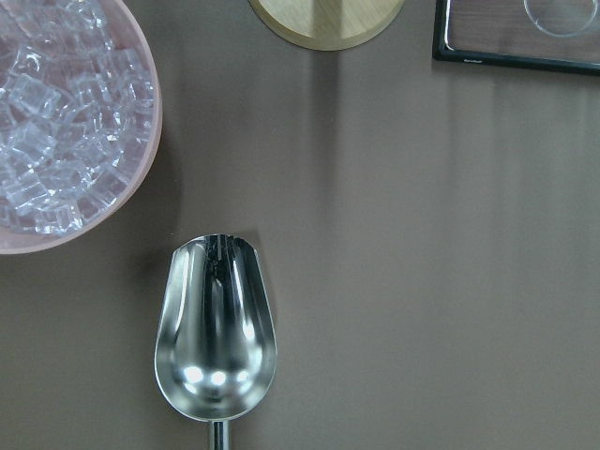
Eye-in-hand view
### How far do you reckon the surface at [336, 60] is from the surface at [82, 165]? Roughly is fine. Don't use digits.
twenty-two centimetres

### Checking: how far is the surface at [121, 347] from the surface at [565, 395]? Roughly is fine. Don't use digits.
forty-one centimetres

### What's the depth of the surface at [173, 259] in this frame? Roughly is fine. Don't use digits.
thirty-six centimetres

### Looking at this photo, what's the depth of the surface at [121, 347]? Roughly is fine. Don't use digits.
thirty-eight centimetres

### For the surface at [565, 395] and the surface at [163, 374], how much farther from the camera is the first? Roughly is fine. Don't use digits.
six centimetres

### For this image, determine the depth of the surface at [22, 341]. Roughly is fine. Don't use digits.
thirty-eight centimetres

